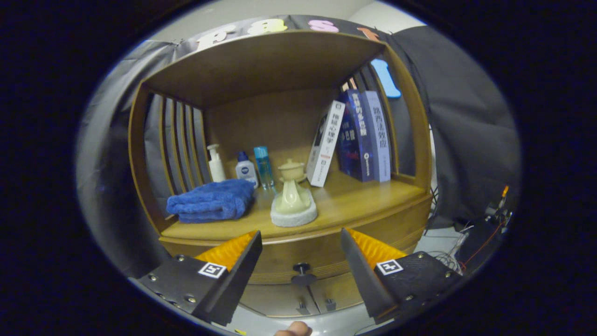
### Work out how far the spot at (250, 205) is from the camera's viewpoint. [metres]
It's roughly 0.323 m from the lens.

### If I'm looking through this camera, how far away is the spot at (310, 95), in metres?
It's about 0.493 m away.

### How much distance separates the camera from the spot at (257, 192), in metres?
Around 0.412 m.

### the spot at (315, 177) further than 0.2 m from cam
Yes.

